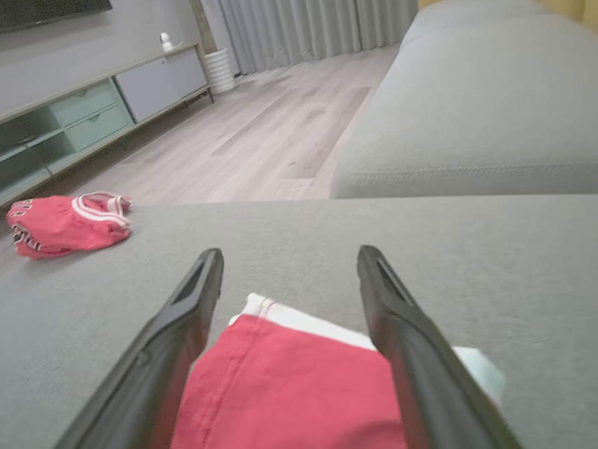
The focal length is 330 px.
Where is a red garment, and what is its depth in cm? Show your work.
Location: (62, 225)
Edge pixels: (14, 231), (124, 217)
Span in pixels = √((124 − 14)² + (231 − 217)²) = 111 px
True span ≈ 15.5 cm
Depth = focal length × true span / span in pixels = 330 × 15.5 / 111 = 46.1 cm
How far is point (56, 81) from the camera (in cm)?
217.3
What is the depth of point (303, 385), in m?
0.161
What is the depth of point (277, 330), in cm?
18.7
